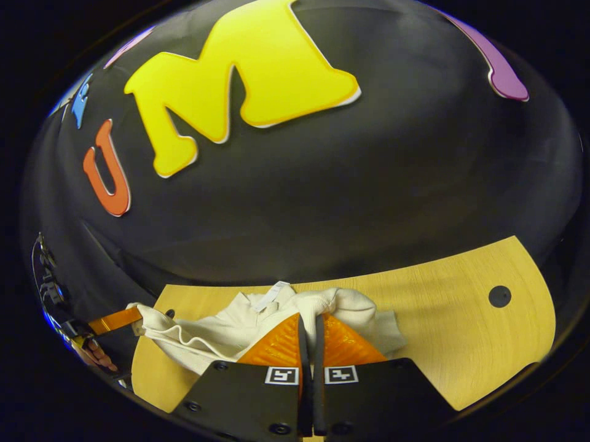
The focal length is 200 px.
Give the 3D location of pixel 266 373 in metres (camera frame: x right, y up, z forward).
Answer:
(-0.014, -0.071, 0.057)

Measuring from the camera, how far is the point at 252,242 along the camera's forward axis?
390 mm

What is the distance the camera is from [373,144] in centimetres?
22.8

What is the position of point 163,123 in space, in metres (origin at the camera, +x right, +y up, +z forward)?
(-0.235, 0.195, 0.246)

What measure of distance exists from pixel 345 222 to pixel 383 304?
0.187 meters

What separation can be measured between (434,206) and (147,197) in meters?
0.583

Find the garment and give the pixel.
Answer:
[205, 331]

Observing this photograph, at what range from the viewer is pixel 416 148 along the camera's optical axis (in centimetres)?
21.5

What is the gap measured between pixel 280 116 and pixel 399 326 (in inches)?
16.10

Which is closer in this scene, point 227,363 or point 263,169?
point 227,363

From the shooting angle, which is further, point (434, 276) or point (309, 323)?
point (434, 276)

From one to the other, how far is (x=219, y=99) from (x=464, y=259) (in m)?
0.548

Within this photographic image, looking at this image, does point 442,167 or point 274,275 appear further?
point 274,275

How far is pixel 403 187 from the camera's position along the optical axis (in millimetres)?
258

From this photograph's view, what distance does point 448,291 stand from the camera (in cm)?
25.6

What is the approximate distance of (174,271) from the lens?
1.770 ft

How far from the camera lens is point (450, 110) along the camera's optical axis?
16.2cm

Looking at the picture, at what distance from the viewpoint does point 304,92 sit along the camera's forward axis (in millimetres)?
201
